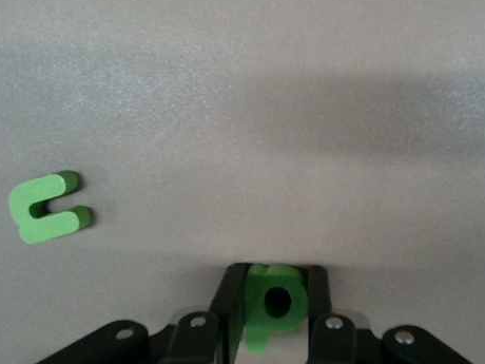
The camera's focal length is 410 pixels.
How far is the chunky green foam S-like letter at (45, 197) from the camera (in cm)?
15.2
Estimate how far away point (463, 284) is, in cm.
15.7
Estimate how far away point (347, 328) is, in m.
0.12
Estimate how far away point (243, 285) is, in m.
0.15
